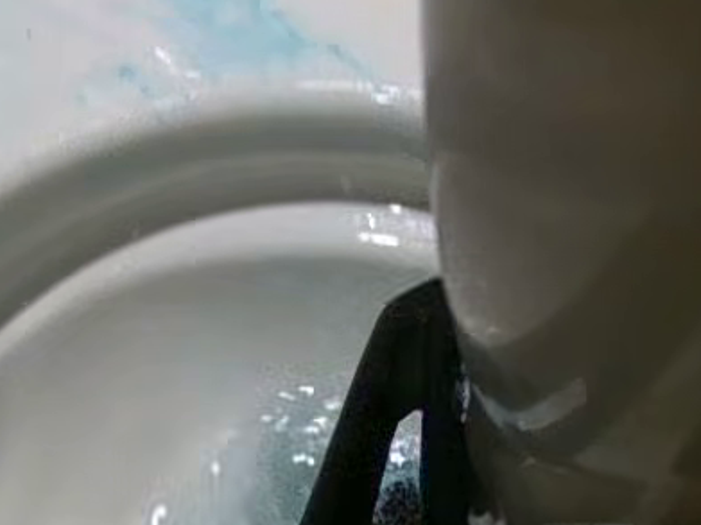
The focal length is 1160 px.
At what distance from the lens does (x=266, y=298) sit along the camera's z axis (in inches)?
13.91

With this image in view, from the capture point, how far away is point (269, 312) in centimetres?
35.8

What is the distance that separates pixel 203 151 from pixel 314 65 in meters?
0.036

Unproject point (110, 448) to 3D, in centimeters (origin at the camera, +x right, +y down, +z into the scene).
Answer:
(-7.5, 5.9, 36.5)

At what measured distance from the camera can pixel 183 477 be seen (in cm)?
39.0

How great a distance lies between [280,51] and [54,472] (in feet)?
0.500

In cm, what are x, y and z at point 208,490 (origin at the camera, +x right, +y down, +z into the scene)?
(-4.9, 7.9, 40.1)

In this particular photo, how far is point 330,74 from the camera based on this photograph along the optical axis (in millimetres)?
283

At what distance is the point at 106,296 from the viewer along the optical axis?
1.094 feet

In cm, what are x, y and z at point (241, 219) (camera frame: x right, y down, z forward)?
(-3.0, -1.1, 32.5)

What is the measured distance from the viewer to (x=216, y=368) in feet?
1.221

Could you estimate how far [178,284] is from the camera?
0.341 meters

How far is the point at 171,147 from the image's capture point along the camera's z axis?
291 mm

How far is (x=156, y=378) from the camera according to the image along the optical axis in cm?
36.2
